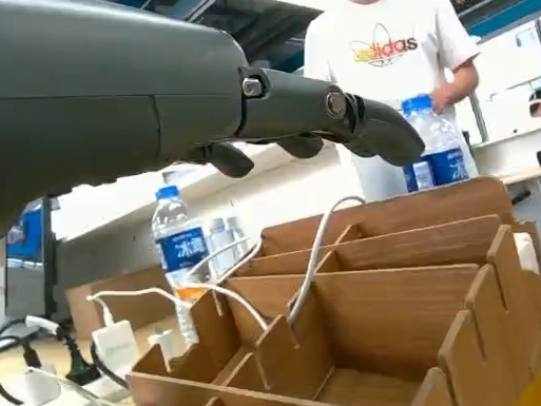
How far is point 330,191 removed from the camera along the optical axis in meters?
0.746

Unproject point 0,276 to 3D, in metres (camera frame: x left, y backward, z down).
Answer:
(0.837, -1.450, 0.230)

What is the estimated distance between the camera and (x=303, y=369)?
0.235 metres

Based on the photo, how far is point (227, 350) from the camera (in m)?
0.322

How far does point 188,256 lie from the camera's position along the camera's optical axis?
593 millimetres

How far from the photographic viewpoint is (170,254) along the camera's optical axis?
594 mm

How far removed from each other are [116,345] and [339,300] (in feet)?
1.281

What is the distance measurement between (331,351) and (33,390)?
0.397 metres

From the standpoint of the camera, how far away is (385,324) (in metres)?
0.214

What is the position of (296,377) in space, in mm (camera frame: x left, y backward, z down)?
(-14, -232, 90)

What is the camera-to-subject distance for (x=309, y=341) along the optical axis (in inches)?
9.45

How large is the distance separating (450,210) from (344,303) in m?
0.073

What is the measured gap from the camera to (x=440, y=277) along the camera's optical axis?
18.4 cm

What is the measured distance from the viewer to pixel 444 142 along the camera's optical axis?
0.463m

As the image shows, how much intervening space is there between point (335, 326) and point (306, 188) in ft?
1.816

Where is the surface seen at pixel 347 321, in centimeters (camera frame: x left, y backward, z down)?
(-4.0, -23.3, 6.1)
